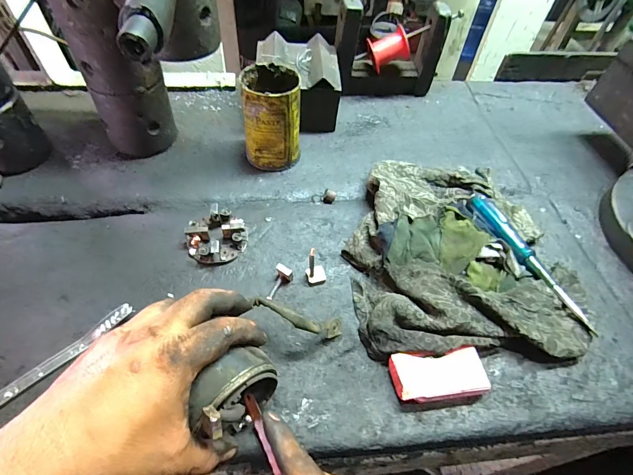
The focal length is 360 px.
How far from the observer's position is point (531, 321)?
1.161 feet

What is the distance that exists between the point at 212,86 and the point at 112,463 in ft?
1.785

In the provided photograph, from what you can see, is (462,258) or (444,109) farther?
(444,109)

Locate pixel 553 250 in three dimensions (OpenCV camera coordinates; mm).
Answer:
(289, 17, 439)

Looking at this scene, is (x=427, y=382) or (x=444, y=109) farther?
(x=444, y=109)

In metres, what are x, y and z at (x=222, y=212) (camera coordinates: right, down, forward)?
(-0.111, -0.030, 0.426)

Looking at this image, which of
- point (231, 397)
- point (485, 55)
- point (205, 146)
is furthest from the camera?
point (485, 55)

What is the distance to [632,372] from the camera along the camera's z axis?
34.9 cm

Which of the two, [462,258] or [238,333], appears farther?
[462,258]

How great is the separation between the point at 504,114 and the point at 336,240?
42.1 cm

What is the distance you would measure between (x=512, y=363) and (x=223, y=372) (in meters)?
0.277

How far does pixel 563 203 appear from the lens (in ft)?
1.624

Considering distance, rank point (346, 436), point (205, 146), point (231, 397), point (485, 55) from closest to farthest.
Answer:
point (231, 397)
point (346, 436)
point (205, 146)
point (485, 55)

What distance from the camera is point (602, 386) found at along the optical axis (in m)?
0.340

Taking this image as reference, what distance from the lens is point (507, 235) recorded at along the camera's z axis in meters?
0.422

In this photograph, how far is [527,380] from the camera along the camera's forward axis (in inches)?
13.49

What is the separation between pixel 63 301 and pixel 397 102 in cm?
55.6

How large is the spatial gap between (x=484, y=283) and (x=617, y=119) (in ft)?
1.159

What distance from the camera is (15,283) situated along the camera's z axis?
0.386 m

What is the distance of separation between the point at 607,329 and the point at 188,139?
565 mm

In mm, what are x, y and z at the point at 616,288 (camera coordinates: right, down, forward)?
(342, 58, 410)

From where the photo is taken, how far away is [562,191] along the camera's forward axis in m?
0.509

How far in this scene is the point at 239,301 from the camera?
315 mm
